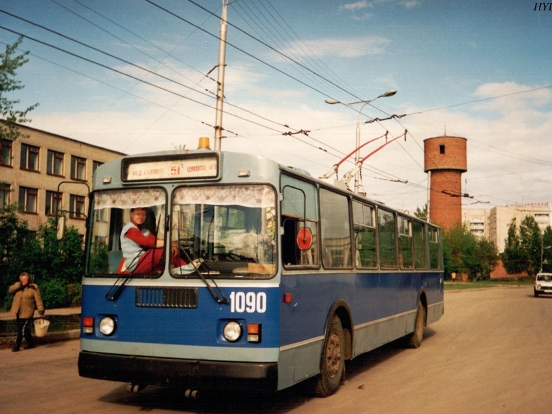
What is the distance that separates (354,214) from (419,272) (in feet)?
16.1

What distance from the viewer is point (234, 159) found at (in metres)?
6.79

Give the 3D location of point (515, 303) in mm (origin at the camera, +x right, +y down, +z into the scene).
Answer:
(12626, 5092, 31679)

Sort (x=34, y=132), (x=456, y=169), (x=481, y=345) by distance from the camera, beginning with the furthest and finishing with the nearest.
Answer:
(x=456, y=169) → (x=34, y=132) → (x=481, y=345)

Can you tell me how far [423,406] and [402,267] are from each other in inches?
196

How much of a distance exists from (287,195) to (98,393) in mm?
3720

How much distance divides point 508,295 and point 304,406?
40.6 meters

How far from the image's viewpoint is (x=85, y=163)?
50.5m

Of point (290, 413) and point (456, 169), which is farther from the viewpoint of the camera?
point (456, 169)

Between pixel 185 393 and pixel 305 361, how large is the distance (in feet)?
4.85

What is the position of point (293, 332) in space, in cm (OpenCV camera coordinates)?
(20, 141, 680)

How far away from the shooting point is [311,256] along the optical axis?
7532mm

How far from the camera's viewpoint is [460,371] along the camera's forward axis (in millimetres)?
9995

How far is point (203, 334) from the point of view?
6478 mm

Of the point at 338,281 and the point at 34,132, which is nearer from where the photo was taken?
the point at 338,281

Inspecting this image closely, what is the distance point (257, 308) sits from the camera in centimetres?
638

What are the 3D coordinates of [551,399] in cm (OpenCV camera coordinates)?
(360, 252, 781)

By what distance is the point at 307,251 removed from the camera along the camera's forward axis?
7405mm

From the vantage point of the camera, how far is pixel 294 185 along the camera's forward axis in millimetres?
7254

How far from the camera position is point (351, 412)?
7109 millimetres

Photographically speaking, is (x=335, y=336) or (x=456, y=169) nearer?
(x=335, y=336)

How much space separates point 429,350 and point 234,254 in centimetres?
782

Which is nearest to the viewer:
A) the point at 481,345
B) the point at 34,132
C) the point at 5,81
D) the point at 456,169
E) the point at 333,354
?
the point at 333,354
